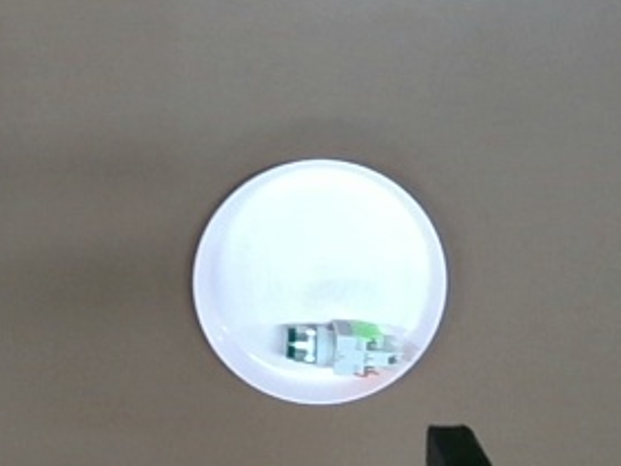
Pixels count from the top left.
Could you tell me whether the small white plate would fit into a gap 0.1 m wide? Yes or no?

No

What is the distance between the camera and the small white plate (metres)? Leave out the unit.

0.633

